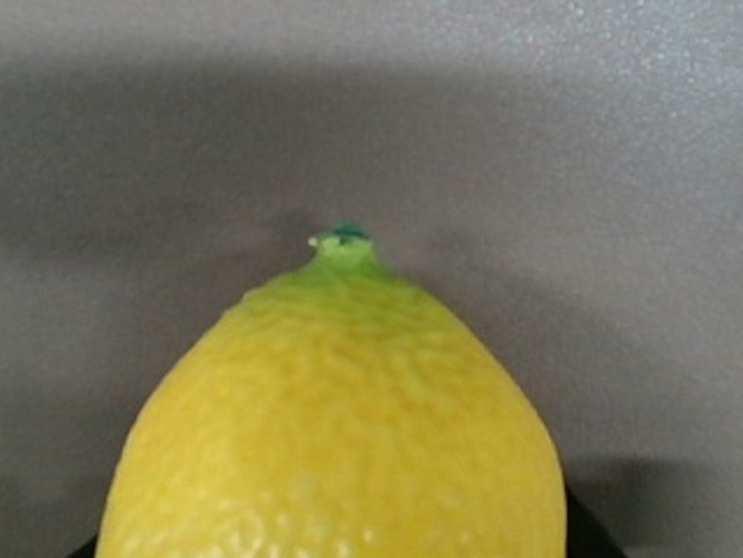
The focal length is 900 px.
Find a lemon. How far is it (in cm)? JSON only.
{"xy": [334, 522], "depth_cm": 9.0}
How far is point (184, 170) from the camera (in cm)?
14.5
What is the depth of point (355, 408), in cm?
9.8
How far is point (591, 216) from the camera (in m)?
0.14
